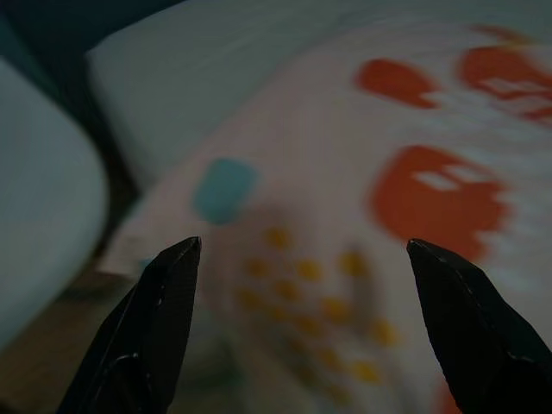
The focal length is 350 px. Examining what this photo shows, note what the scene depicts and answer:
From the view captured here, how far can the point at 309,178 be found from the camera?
18.0 centimetres

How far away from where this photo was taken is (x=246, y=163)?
20.2cm

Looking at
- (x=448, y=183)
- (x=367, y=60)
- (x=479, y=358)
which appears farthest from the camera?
(x=367, y=60)

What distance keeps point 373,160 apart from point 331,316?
7.7 centimetres

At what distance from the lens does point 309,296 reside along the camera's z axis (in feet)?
0.550

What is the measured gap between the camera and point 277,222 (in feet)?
0.589

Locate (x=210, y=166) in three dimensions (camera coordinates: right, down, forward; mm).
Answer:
(-41, -23, 215)

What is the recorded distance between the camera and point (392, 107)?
186mm

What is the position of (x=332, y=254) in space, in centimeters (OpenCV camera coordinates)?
(2.6, 2.3, 16.4)

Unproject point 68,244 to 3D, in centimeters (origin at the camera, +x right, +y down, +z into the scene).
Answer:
(-21.6, 4.2, 36.5)

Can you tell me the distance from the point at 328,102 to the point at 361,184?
57 mm

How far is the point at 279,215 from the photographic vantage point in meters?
0.180

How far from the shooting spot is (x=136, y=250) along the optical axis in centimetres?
22.9

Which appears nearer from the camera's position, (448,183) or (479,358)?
(479,358)

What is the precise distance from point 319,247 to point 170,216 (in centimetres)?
9.8

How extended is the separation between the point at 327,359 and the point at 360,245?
0.185 feet

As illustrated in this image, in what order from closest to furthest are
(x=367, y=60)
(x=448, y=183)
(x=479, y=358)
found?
(x=479, y=358) → (x=448, y=183) → (x=367, y=60)

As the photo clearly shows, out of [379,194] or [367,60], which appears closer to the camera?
[379,194]

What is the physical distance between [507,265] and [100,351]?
151 mm

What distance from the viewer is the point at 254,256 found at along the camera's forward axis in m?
0.180

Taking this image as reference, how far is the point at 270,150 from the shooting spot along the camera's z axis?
0.198 metres

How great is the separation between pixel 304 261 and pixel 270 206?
0.035 meters

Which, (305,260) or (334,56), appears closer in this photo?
(305,260)
